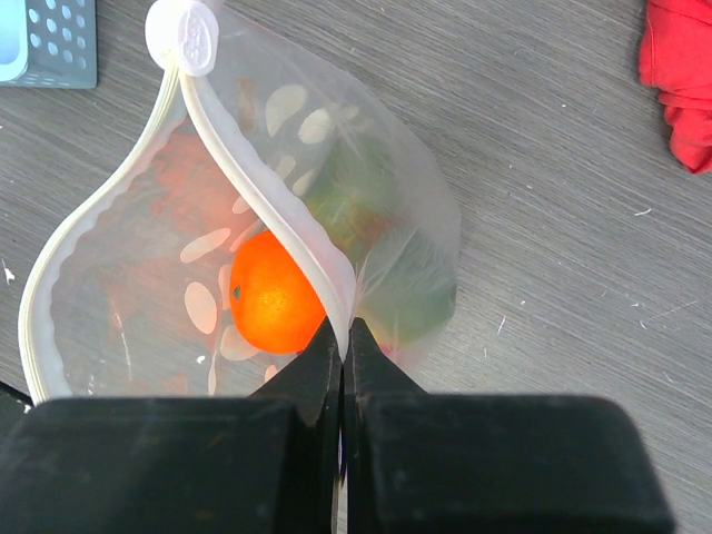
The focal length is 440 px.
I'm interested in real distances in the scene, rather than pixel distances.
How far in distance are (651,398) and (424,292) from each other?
0.679ft

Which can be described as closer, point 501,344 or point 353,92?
point 353,92

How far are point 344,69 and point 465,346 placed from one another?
0.789ft

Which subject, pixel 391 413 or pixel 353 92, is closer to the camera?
pixel 391 413

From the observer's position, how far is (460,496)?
0.030m

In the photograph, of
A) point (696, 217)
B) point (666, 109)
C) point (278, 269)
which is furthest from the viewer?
point (696, 217)

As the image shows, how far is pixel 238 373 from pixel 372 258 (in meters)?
0.150

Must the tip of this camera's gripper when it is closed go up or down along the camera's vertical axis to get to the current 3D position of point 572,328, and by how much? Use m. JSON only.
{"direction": "down", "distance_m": 0.028}

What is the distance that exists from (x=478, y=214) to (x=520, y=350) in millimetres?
117

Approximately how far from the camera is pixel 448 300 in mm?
354

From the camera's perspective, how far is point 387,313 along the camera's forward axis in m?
0.339

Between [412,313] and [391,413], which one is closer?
[391,413]

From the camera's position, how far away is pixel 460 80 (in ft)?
1.081

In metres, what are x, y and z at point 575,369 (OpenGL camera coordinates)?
(0.185, -0.080, -0.356)

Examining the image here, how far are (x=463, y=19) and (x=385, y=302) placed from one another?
219 mm

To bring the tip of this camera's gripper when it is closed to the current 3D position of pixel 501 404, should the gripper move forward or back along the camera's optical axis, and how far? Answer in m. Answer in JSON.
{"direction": "back", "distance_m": 0.115}

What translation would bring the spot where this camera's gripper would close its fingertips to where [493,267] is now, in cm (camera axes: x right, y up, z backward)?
(11.7, 2.2, -19.9)

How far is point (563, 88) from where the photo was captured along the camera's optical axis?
0.324 m

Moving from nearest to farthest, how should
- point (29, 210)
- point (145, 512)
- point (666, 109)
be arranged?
point (145, 512) → point (666, 109) → point (29, 210)

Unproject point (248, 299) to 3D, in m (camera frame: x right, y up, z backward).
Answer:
(-0.059, -0.016, -0.253)

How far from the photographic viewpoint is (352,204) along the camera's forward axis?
0.331 metres

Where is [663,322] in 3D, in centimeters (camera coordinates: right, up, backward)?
(24.9, -4.0, -34.4)

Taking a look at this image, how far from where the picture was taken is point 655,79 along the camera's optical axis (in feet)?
0.988

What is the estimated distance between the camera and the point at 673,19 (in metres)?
0.285

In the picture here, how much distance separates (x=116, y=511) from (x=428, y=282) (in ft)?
1.078

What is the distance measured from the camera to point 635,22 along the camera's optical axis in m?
0.313

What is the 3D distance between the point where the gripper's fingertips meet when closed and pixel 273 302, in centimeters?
10.5
